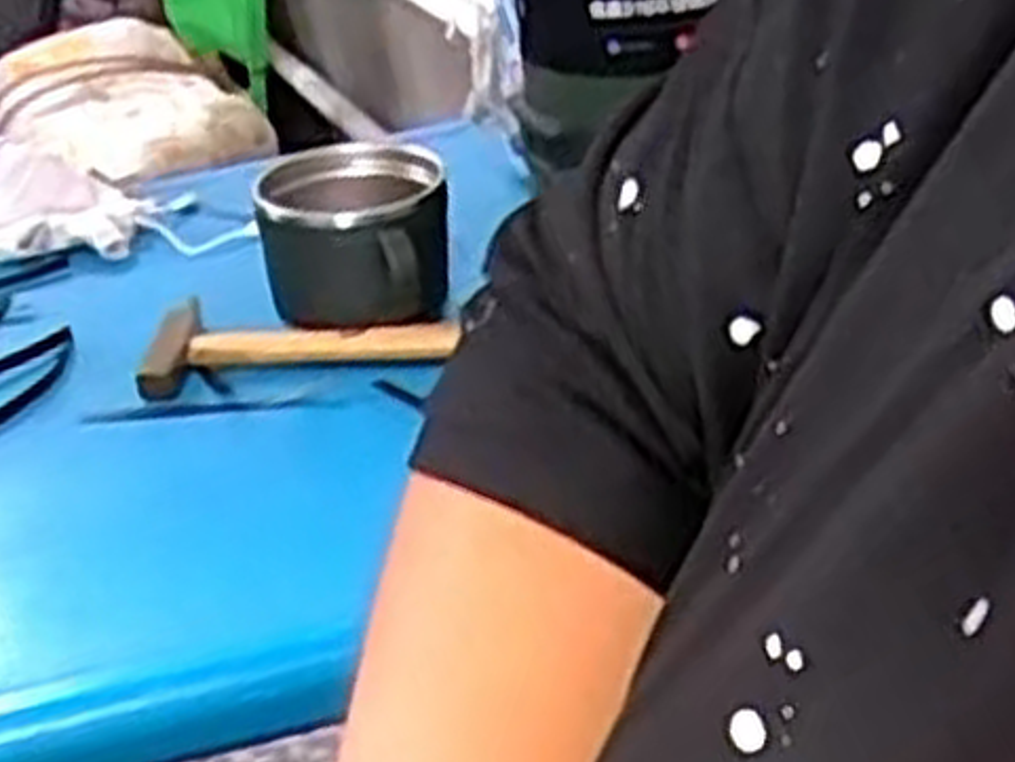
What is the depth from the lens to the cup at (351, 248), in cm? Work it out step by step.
Opposite edges: (257, 233), (450, 233)
Physical size across the line of sight ≈ 10.9 cm
Apparent size = 450 − 257 = 193 px
Focal length ≈ 1580 px
Distance from the camera = focal length × physical size / apparent size = 1580 × 10.9 / 193 = 89.2 cm
